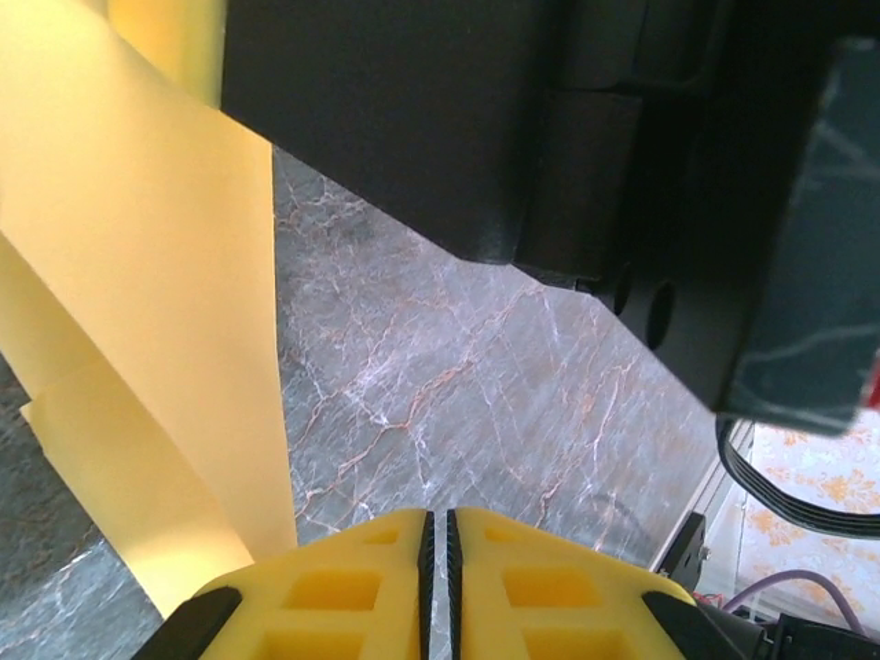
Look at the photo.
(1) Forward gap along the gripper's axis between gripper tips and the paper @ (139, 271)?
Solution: ~1.4 centimetres
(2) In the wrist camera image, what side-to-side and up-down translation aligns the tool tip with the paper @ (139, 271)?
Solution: Left: 5.0 centimetres and up: 4.2 centimetres
